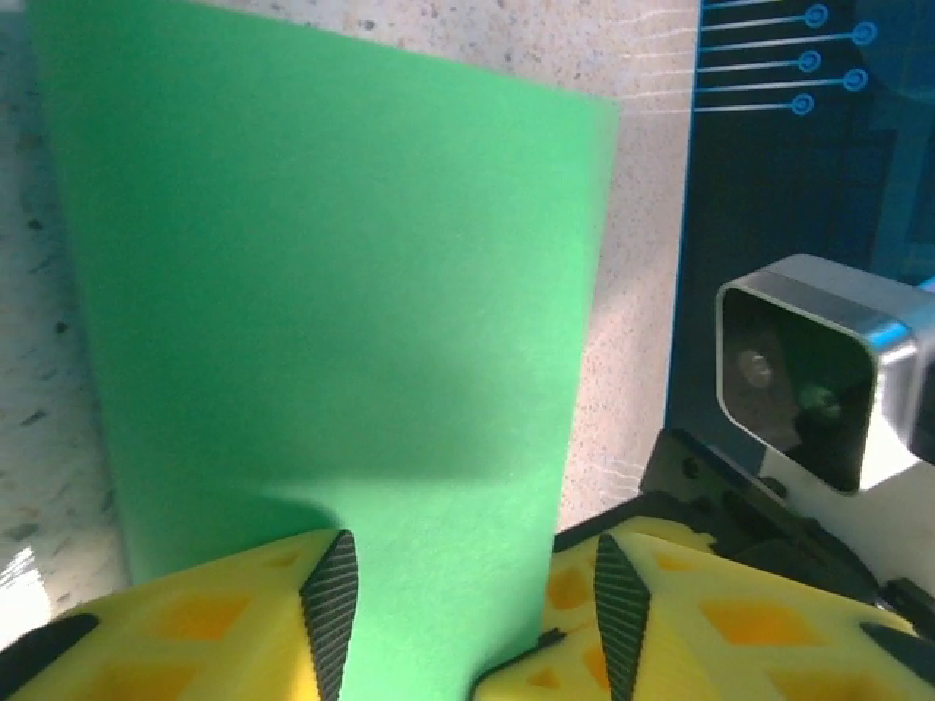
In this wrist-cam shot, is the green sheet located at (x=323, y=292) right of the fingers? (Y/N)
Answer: N
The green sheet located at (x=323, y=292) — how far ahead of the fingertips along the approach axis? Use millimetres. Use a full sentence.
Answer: Along the gripper's pointing direction, the green sheet located at (x=323, y=292) lies ahead of the fingertips by 15 mm.
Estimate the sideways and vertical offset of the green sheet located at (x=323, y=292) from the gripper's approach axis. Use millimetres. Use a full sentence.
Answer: The sideways and vertical offset from the gripper's axis to the green sheet located at (x=323, y=292) is 24 mm left and 41 mm up.
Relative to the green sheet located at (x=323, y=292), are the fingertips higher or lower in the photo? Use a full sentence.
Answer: In the photo, the fingertips appear lower than the green sheet located at (x=323, y=292).
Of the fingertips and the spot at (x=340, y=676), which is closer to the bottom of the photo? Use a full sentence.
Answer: The spot at (x=340, y=676) is closer to the bottom edge than the fingertips.
